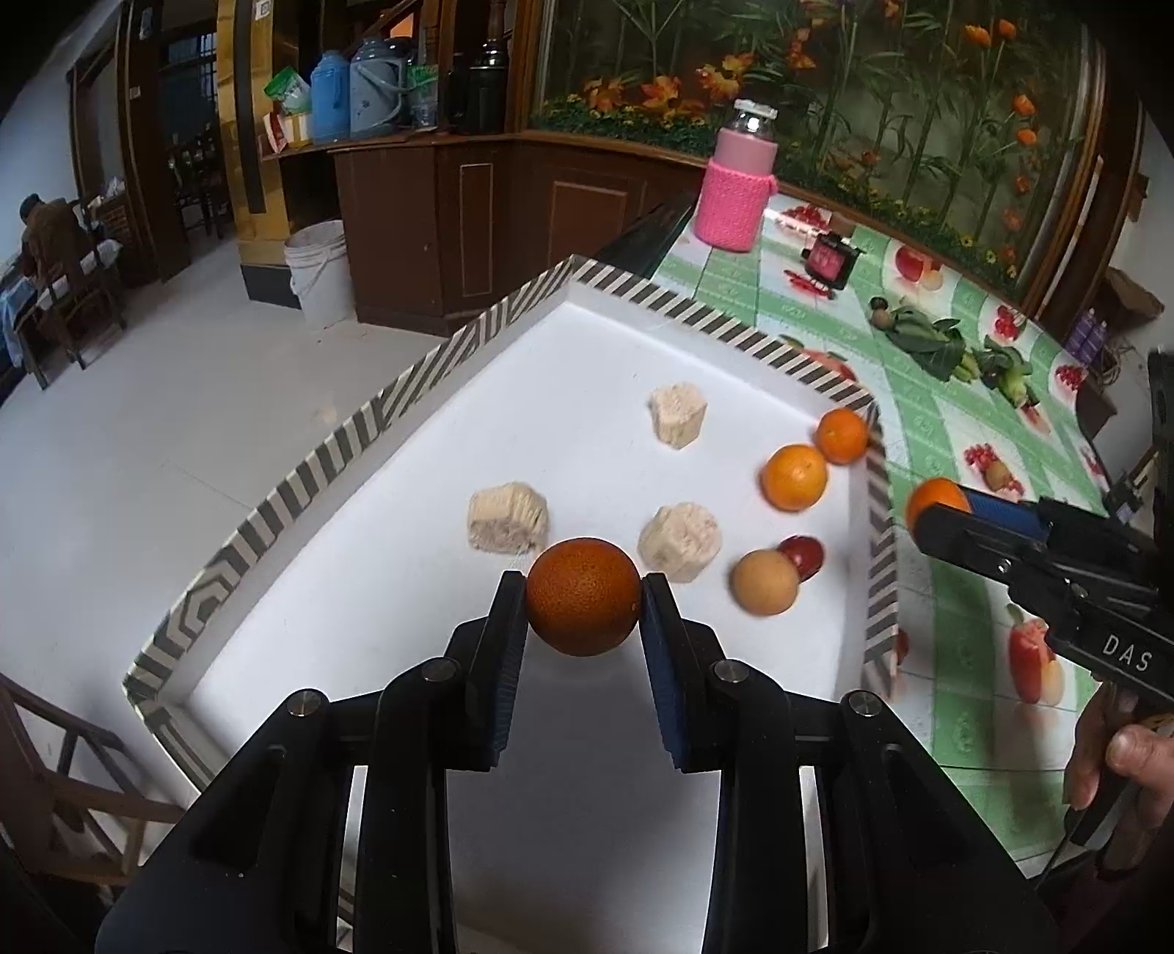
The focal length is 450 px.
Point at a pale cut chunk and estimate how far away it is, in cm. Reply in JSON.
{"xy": [507, 518], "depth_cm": 15.5}
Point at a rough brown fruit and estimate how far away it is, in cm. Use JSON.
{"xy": [585, 584], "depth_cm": 10.6}
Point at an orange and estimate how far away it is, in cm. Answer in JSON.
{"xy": [792, 478], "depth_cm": 19.8}
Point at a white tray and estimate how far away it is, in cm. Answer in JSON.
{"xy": [580, 846], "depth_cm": 11.0}
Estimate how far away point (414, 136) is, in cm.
101.5
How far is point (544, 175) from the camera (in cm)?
115.9
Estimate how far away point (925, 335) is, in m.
0.37
